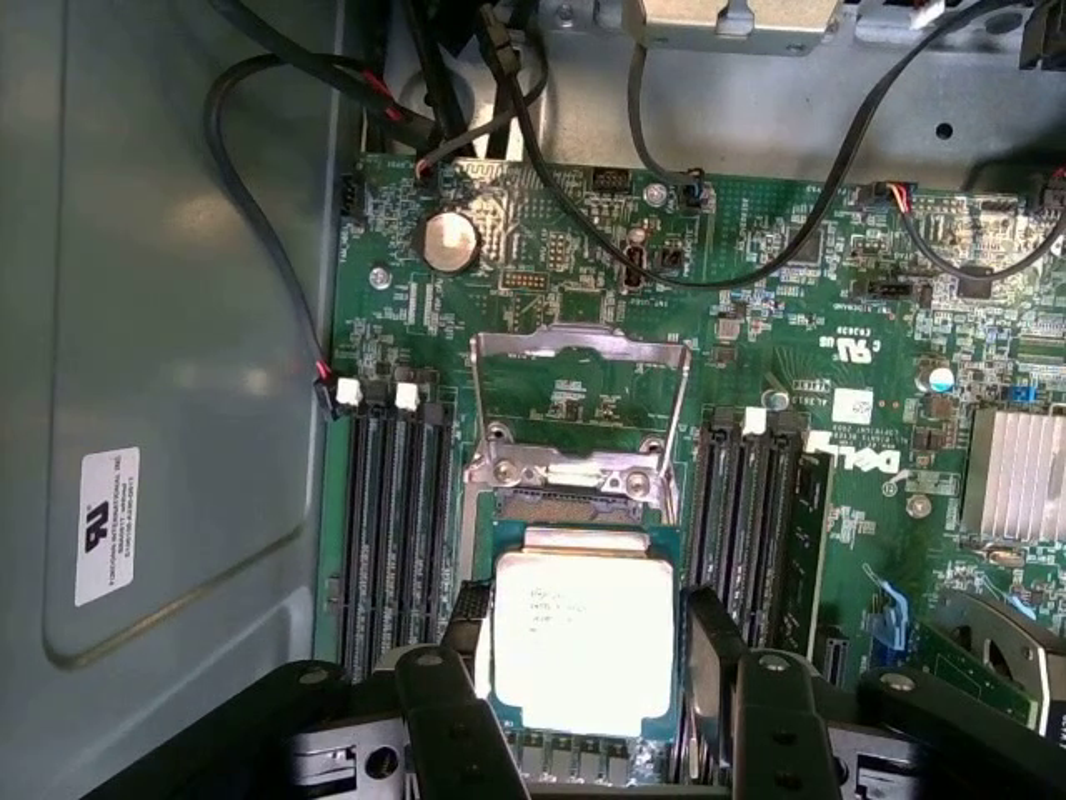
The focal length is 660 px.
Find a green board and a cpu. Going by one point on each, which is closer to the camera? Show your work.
Green board: at (750, 344), depth ≈ 22.6 cm
Cpu: at (583, 644), depth ≈ 14.0 cm
Compare the depths: 14.0 < 22.6
Answer: cpu
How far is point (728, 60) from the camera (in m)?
0.235
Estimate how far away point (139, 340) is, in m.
0.138
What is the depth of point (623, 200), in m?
0.227
